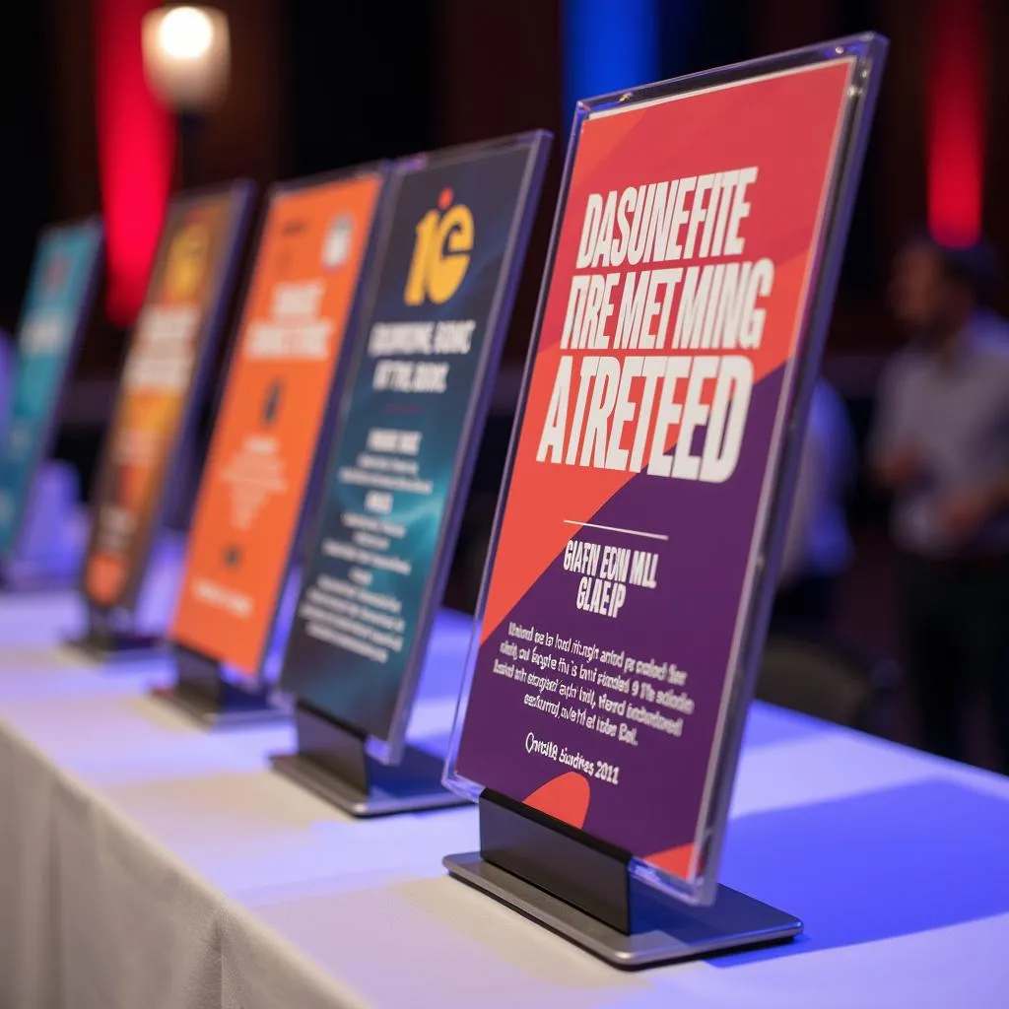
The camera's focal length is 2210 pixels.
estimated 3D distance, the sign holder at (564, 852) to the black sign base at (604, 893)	1.0 in
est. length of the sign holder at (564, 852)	13.2 in
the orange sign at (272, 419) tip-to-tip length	9.8 in
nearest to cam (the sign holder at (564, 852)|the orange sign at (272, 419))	the sign holder
